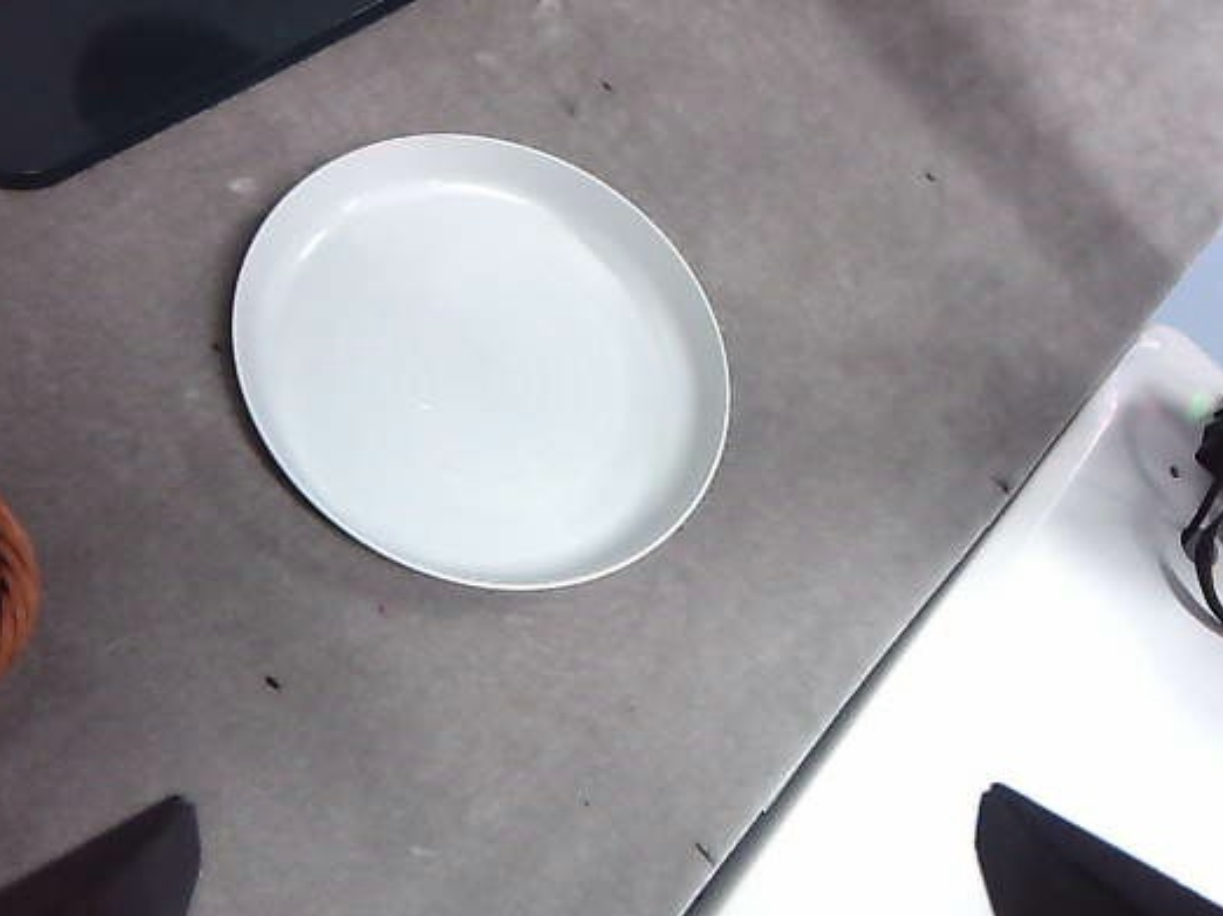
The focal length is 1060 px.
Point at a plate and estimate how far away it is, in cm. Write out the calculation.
Location: (483, 368)
Edge pixels: (250, 246), (711, 477)
Span in pixels = √((711 − 250)² + (477 − 246)²) = 516 px
Actual span ≈ 18.8 cm
Distance = focal length × actual span ÷ span in pixels = 1060 × 18.8 ÷ 516 = 38.6 cm
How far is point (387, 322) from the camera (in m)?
0.40
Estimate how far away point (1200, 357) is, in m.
0.55
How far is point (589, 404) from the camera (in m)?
0.42
